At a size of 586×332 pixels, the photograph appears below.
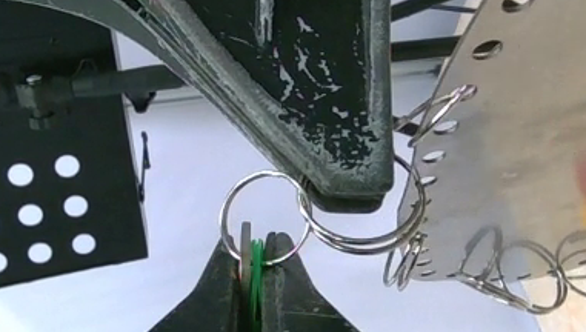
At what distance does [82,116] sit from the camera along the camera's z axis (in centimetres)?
59.8

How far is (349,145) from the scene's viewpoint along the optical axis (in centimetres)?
12.0

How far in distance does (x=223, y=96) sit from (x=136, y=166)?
528mm

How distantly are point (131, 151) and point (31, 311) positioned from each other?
0.311 meters

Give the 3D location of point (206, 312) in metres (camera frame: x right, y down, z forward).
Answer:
(-0.013, 0.022, 0.098)

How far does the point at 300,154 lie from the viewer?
0.120 meters

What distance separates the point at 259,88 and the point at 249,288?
37 mm

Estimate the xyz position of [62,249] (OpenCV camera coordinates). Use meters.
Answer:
(-0.229, 0.083, 0.647)

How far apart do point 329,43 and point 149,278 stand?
29.83 inches

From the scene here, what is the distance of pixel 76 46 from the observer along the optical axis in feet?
1.882

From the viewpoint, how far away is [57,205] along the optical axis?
62.6 centimetres

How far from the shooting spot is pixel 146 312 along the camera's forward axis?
32.14 inches

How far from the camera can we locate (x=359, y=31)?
12.9 centimetres

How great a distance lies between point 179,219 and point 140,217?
234mm

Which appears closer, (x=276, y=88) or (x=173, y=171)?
(x=276, y=88)

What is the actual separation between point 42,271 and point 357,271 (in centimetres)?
39.8

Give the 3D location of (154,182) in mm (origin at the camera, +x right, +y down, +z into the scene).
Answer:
(-195, 23, 924)

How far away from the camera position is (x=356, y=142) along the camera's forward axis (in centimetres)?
12.1

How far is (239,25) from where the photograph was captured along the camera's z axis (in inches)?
5.08
